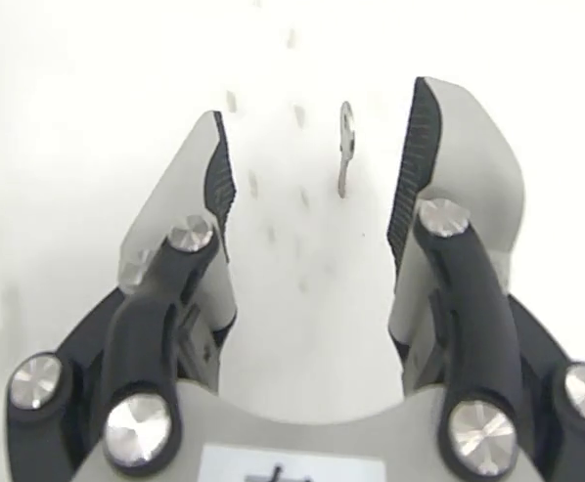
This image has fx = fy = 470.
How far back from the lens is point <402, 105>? 16.7 cm
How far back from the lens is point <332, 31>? 16.4 cm
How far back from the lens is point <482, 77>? 17.4 cm
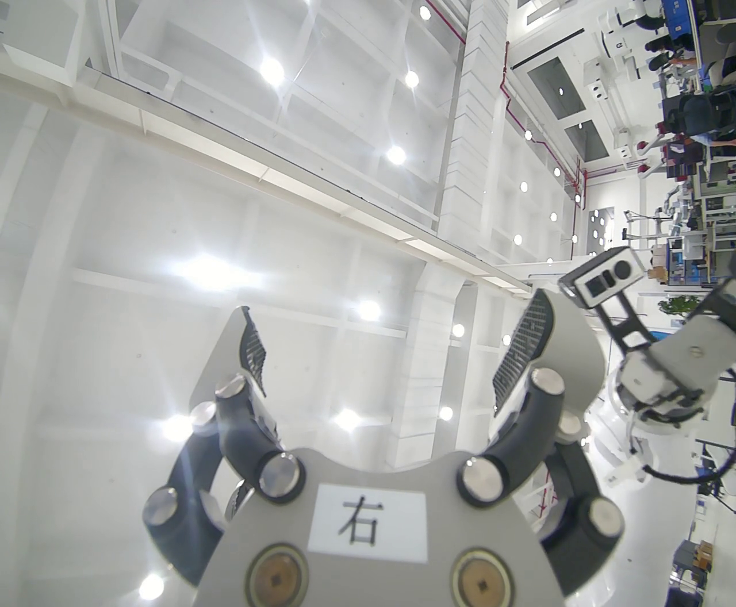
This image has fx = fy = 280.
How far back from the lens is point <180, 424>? 193.4 cm
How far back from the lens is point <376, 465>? 315.4 cm
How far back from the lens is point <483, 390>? 437.8 cm
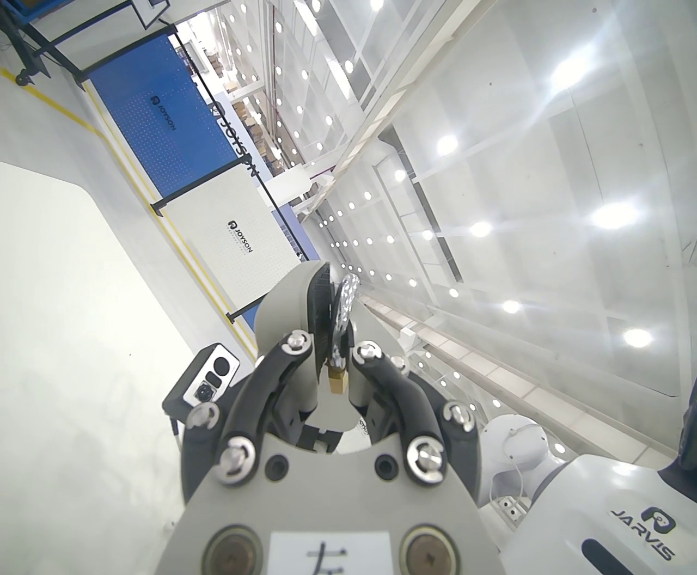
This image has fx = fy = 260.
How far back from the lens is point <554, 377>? 647.3 cm
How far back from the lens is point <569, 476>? 35.0 cm
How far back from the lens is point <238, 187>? 258.8 cm
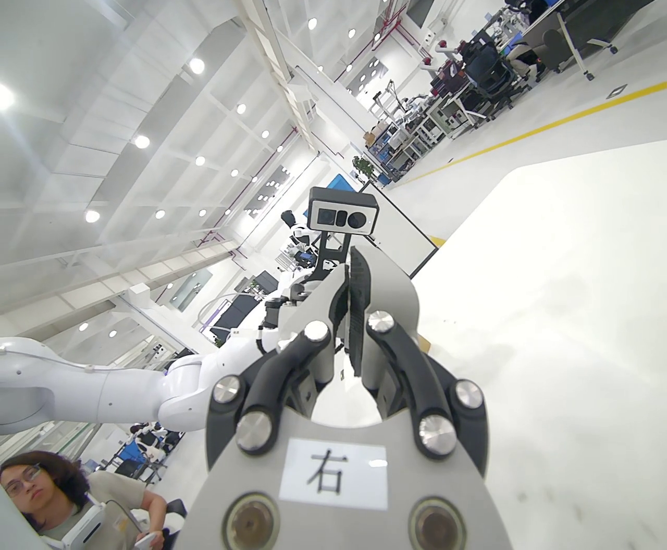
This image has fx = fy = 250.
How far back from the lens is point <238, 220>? 692.7 cm
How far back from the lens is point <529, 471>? 17.8 cm
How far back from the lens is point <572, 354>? 21.1 cm
